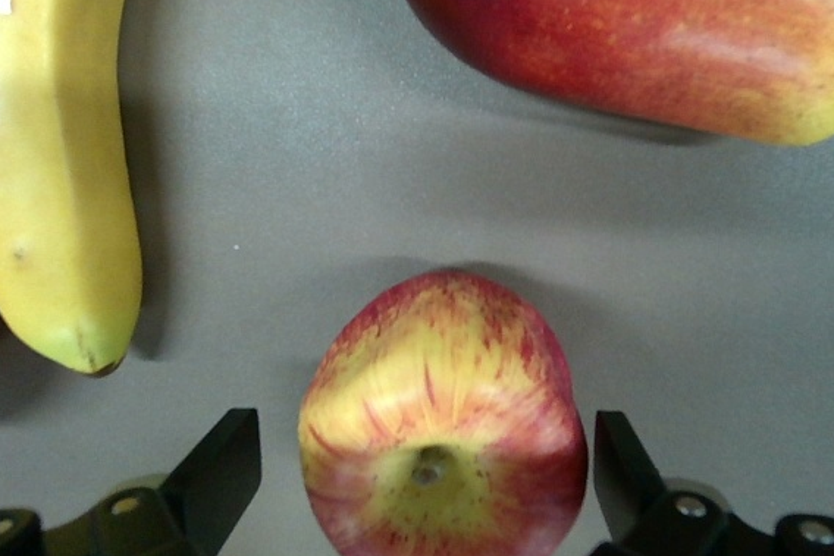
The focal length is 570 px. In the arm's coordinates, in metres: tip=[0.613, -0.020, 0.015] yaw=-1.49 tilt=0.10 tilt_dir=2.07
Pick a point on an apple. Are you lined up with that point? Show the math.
Apple: pixel (439, 424)
Spot straight below the gripper: (427, 442)
Error right in the picture ≈ 0.010 m
Error up in the picture ≈ 0.027 m
Picture right, in the arm's axes = (cos(yaw), sin(yaw)) = (cos(-1.49), sin(-1.49)) = (0.081, -0.997)
Picture up, in the arm's axes = (-sin(yaw), cos(yaw)) = (0.997, 0.081)
Move = error right × picture right + error up × picture up = 0.010 × (0.081, -0.997) + 0.027 × (0.997, 0.081) = (0.028, -0.008) m
Goal = tip + move = (0.613, -0.020) + (0.028, -0.008) = (0.641, -0.028) m
Distance to move = √(0.028² + (-0.008)²) = 0.029 m
Lined up (within 0.02 m)? 0.029 ≥ 0.02, so no
